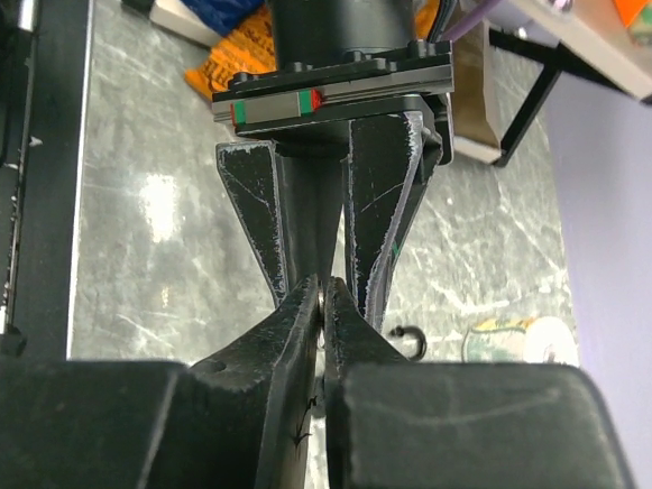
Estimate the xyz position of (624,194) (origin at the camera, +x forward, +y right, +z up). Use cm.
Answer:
(66.3, 46.2, 7.7)

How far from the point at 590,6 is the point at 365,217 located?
0.40 metres

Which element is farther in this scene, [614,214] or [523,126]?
[614,214]

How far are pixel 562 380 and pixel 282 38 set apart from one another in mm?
160

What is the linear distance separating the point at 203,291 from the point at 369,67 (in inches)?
12.15

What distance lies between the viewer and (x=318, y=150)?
159mm

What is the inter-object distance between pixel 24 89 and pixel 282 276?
33.1cm

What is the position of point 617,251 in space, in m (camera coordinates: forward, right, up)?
(0.666, 0.451, -0.011)

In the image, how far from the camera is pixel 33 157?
0.35 metres

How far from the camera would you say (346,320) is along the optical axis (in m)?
0.10

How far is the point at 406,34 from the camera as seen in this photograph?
0.16 meters

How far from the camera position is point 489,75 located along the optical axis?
1.986 ft

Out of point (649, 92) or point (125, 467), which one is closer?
point (125, 467)

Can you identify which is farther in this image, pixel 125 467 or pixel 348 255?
pixel 348 255

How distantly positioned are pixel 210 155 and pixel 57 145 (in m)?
0.12

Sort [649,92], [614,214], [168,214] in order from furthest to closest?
1. [614,214]
2. [649,92]
3. [168,214]

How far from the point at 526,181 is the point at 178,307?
1.888 ft

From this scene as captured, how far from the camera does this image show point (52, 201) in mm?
351

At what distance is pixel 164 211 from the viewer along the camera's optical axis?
0.39 m

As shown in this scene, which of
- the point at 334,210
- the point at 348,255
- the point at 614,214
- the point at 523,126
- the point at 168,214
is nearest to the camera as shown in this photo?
the point at 348,255

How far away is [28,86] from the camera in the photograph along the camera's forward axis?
35.4cm

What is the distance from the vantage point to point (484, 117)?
551 millimetres

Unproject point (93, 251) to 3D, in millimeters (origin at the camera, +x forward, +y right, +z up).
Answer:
(357, -186, -6)
